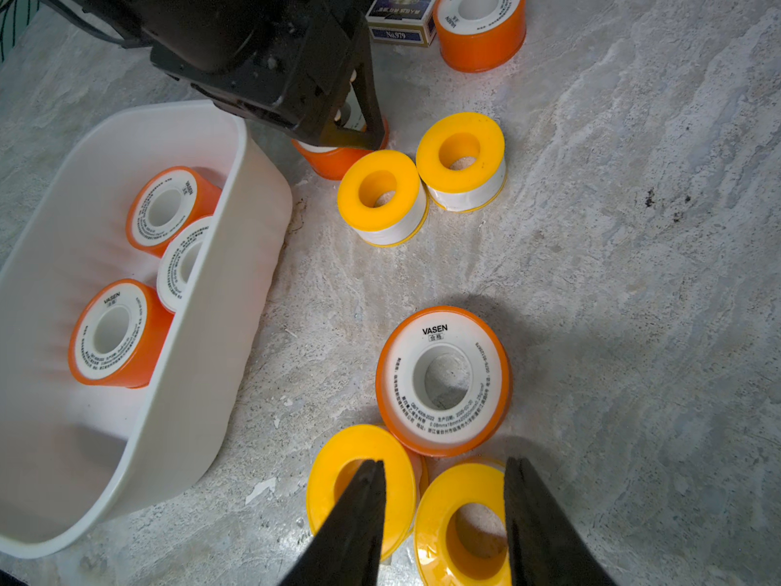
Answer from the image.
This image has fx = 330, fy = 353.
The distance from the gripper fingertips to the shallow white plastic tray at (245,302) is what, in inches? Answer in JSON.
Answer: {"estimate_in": 6.8}
